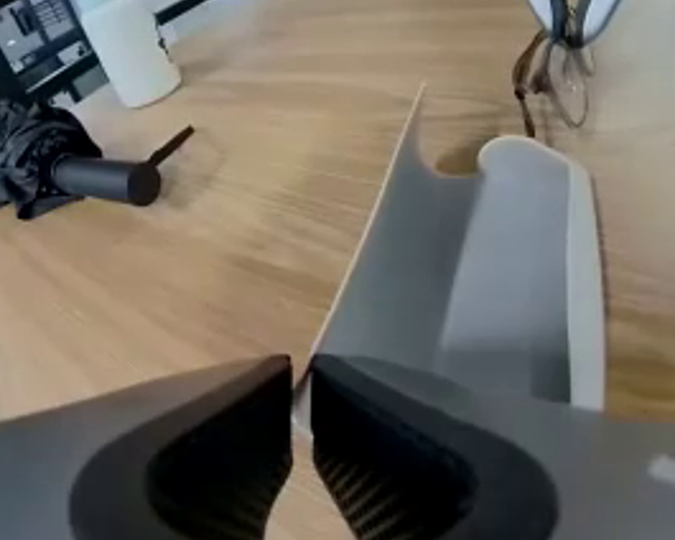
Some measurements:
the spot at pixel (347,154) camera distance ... 25.5 centimeters
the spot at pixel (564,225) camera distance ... 17.6 centimeters
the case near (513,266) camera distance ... 17.3 centimeters
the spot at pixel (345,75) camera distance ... 33.5 centimeters
